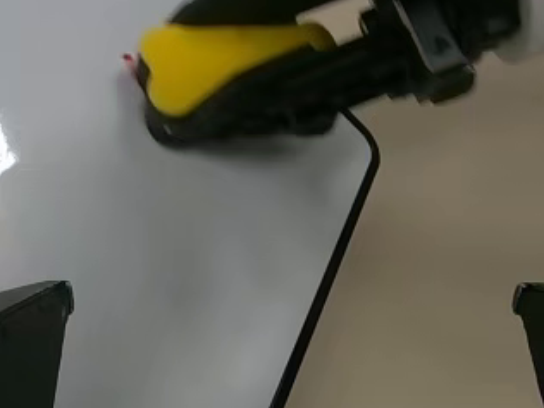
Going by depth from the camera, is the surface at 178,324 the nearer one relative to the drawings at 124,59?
yep

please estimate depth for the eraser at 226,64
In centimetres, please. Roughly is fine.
around 21 centimetres

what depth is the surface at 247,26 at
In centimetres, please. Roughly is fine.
around 22 centimetres

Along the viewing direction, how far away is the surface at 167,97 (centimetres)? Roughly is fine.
around 20 centimetres

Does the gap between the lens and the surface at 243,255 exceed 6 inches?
yep

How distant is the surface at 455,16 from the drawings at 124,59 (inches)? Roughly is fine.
around 4 inches

